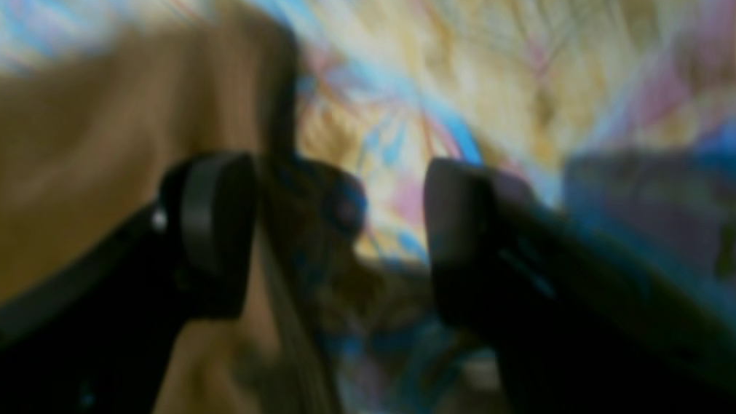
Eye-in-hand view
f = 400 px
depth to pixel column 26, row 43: 6.3 in
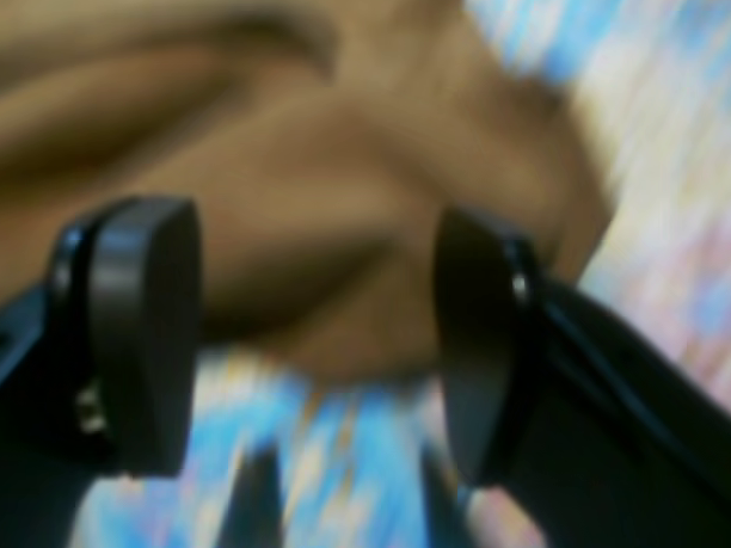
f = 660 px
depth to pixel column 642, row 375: 3.0 in
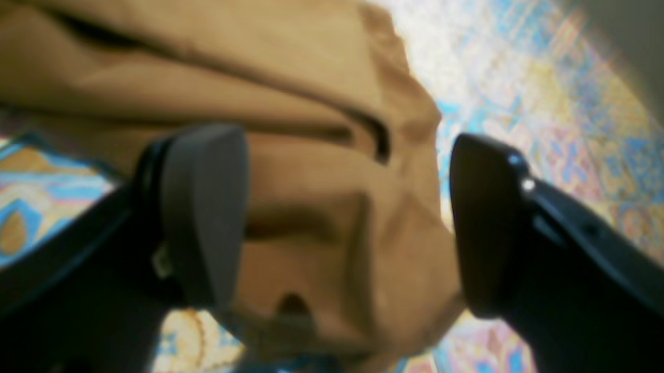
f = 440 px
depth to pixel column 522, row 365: 11.2 in
